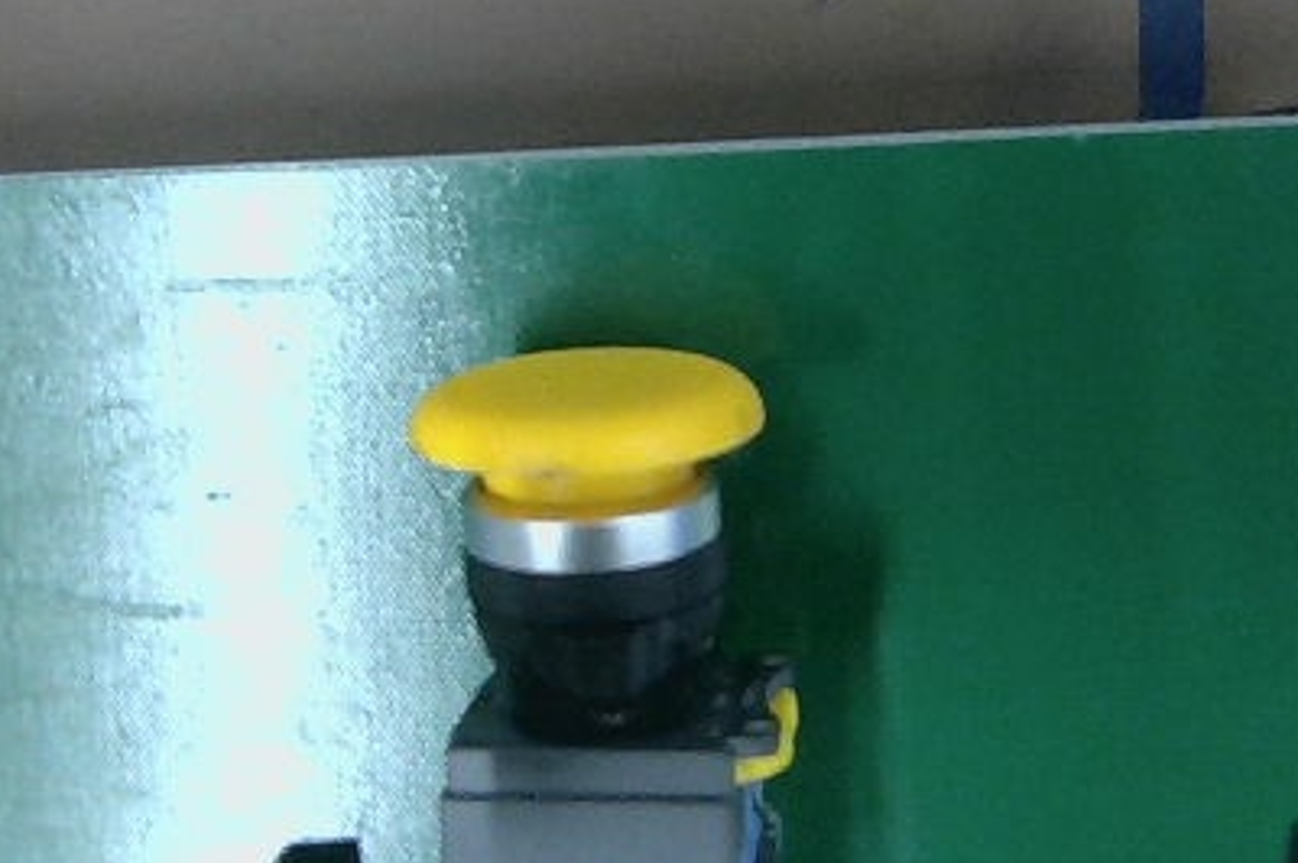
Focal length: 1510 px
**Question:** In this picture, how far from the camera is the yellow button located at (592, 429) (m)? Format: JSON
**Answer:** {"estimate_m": 0.165}

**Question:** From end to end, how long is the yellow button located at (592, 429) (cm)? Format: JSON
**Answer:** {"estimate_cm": 4.0}

